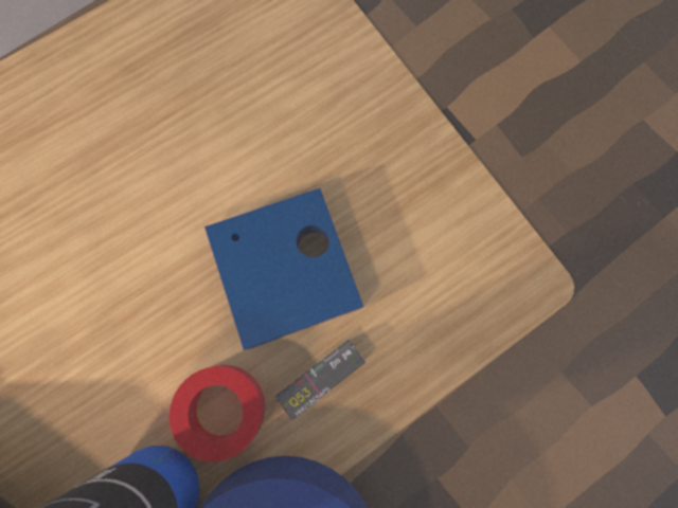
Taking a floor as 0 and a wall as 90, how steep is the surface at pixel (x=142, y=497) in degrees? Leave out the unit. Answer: 90
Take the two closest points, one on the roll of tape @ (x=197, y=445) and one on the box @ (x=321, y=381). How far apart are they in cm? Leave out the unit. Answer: 0.8
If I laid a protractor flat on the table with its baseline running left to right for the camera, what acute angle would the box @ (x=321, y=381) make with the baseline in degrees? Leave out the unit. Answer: 37
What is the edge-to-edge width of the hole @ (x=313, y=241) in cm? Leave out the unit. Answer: 2.1
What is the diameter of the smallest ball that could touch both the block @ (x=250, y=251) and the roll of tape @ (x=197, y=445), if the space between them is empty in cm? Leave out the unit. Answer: 1.3
